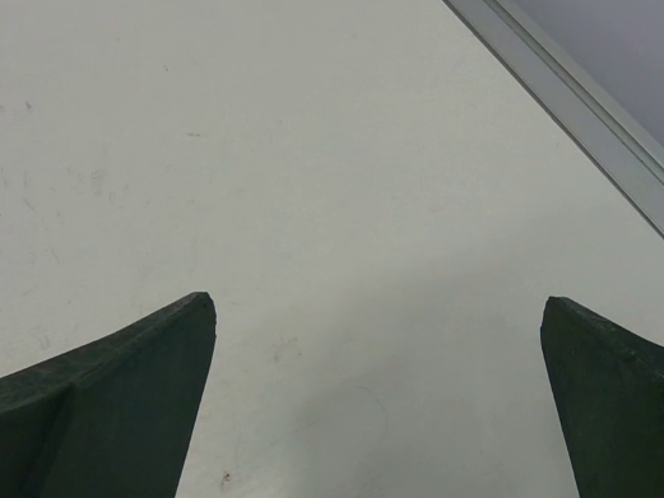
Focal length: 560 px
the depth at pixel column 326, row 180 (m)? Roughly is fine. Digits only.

0.29

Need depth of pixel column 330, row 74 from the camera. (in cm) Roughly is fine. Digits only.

33

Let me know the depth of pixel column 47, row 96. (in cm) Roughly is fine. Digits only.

34

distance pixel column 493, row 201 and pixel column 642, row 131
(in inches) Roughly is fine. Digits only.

5

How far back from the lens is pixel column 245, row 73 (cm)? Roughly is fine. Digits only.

34

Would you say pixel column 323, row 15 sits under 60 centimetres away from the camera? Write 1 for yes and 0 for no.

1

